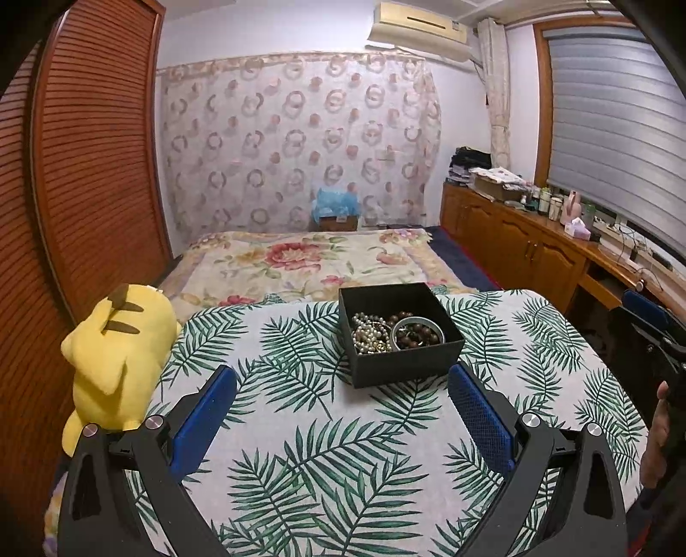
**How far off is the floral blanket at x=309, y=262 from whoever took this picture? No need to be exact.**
118 cm.

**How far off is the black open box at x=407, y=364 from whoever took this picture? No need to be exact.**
27 cm.

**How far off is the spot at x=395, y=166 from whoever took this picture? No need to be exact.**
198 cm.

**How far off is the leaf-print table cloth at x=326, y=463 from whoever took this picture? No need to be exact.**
21 cm.

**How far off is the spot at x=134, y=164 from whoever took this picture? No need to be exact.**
74 cm.

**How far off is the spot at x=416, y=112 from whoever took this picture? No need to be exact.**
174 cm.

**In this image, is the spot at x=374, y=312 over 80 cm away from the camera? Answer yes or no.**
No.

